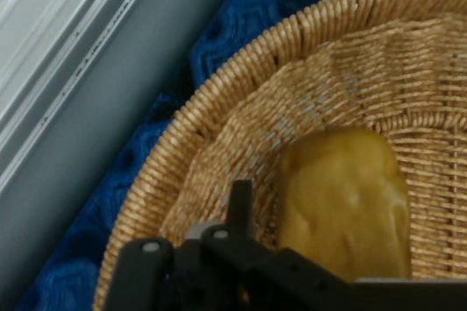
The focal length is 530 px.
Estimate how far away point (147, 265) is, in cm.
11.4
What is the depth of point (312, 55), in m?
0.219
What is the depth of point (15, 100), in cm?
36.9
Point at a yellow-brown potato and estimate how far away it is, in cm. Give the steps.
Location: (346, 201)
Edge pixels: (279, 204), (409, 204)
Size in pixels = 409 − 279 = 130 px
Real size ≈ 5.0 cm
Distance from the camera = focal length × real size ÷ size in pixels = 530 × 5.0 ÷ 130 = 20.4 cm
